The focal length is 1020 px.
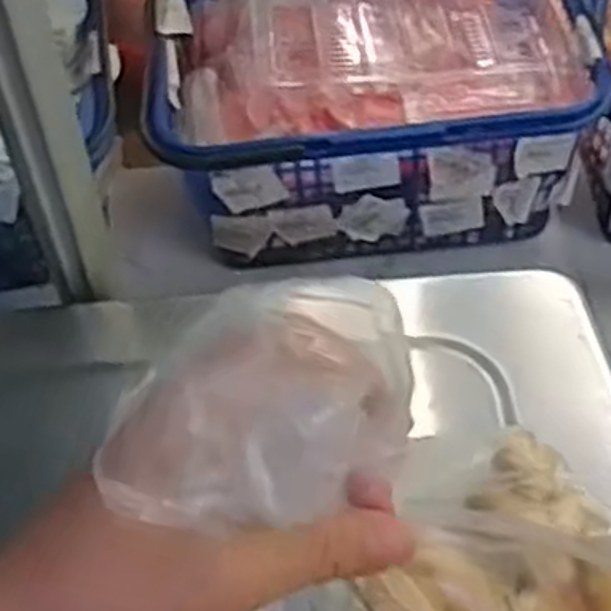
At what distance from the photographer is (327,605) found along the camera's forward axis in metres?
0.327

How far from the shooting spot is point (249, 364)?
28.9 cm

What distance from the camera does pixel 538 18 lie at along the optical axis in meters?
0.653

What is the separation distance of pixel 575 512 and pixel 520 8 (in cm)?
37.5

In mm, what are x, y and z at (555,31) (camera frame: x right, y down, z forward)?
(161, -177, 650)

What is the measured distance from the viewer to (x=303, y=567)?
0.297 m

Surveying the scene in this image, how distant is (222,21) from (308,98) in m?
0.096

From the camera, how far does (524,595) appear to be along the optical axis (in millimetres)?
381

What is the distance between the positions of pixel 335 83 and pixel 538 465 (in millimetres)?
297

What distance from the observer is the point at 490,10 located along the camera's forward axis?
2.175 feet

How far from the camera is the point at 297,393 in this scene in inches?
11.56

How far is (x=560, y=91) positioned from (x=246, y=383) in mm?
409

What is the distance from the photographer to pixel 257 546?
283mm

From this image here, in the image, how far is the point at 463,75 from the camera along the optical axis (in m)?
0.616

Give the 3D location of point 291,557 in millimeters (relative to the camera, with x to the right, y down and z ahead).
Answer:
(-4, 70, 292)

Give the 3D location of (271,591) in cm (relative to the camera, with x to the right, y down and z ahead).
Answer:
(-1.0, 8.0, 29.5)
